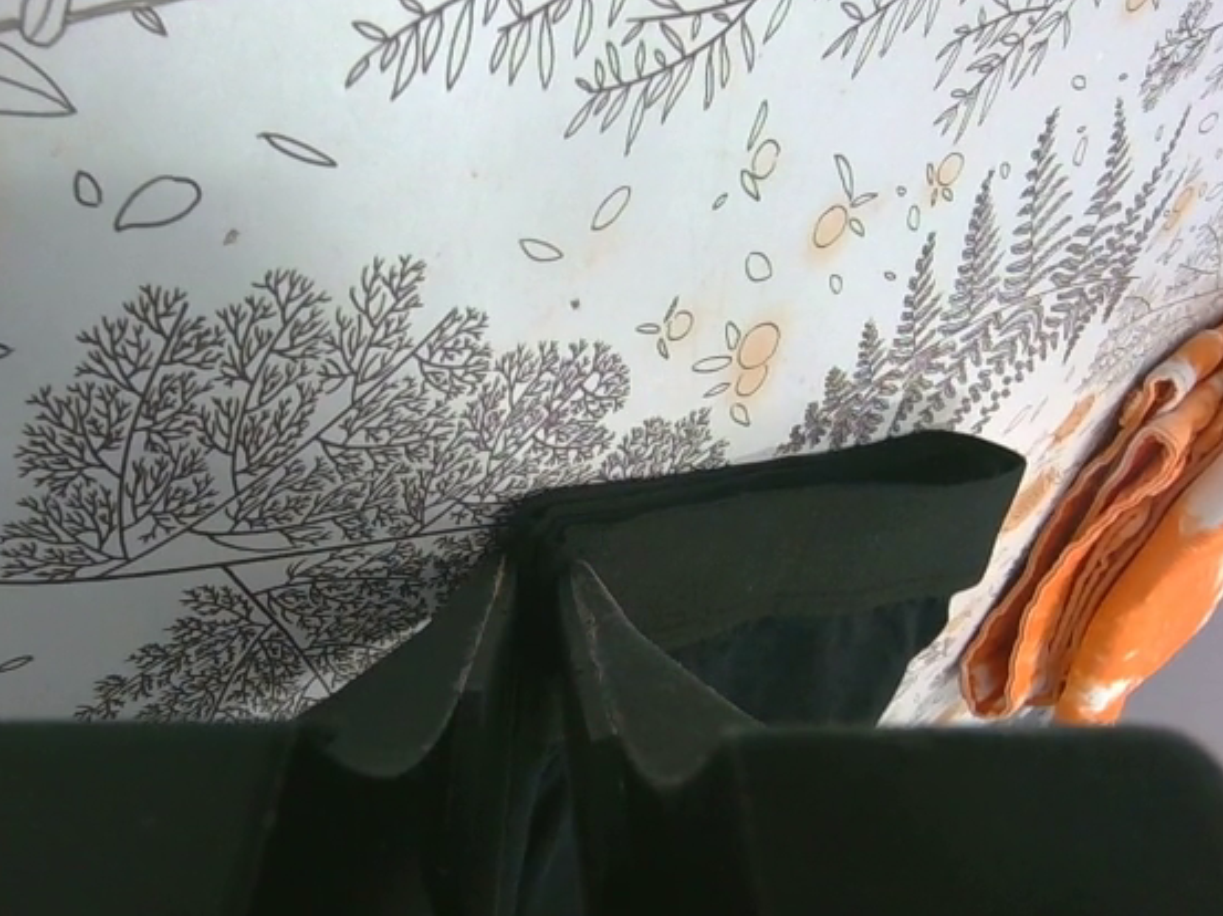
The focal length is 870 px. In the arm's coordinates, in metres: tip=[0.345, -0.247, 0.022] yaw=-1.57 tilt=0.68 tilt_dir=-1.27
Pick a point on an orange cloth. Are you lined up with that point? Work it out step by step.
Orange cloth: at (1137, 556)
Going straight down, the gripper lands at: (534, 575)
Gap right in the picture ≈ 0.287 m
Gap up in the picture ≈ -0.144 m, ignoring height (the point only appears above the landing spot because of the viewpoint)
Picture right, in the arm's axes = (cos(yaw), sin(yaw)) = (cos(-1.57), sin(-1.57)) = (0.001, -1.000)
Picture up, in the arm's axes = (-sin(yaw), cos(yaw)) = (1.000, 0.001)
Move = gap right × picture right + gap up × picture up = 0.287 × (0.001, -1.000) + (-0.144) × (1.000, 0.001) = (-0.144, -0.287) m
New position = tip + move = (0.345, -0.247) + (-0.144, -0.287) = (0.201, -0.534) m
Length of the move = √((-0.144)² + (-0.287)²) = 0.321 m
Lined up (within 0.02 m)? 0.321 ≥ 0.02, so no
